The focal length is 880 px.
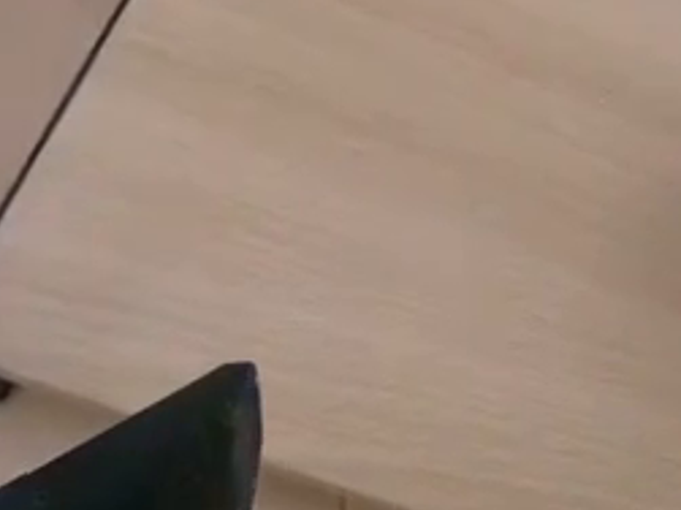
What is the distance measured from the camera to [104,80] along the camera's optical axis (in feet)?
0.77

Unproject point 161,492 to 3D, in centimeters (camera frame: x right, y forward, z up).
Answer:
(-1.5, 7.8, -2.0)

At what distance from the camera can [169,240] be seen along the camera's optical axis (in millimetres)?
223

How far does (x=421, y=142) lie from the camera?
0.795ft

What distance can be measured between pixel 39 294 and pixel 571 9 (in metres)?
0.17

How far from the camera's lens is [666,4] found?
0.896 ft

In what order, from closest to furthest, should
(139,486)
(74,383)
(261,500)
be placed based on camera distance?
(139,486) < (74,383) < (261,500)

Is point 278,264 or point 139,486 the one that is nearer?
point 139,486

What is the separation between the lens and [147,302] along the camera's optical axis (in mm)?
217

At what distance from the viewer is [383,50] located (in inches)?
9.89

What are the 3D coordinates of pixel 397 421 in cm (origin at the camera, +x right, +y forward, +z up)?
(1.4, 21.4, -4.0)

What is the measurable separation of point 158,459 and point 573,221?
182 millimetres

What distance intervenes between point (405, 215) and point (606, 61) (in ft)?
0.28

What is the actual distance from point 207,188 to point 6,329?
5.7 cm

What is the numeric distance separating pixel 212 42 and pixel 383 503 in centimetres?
12.9

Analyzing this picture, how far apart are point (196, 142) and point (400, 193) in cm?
5.4

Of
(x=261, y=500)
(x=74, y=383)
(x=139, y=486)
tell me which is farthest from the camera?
(x=261, y=500)

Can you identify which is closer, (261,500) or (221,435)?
(221,435)

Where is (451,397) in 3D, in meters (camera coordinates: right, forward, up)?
(0.028, 0.218, -0.035)

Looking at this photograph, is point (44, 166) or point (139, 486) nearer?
point (139, 486)

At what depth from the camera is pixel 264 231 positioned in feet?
0.74

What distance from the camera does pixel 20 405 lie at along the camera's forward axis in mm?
247

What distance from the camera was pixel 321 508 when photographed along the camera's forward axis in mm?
246
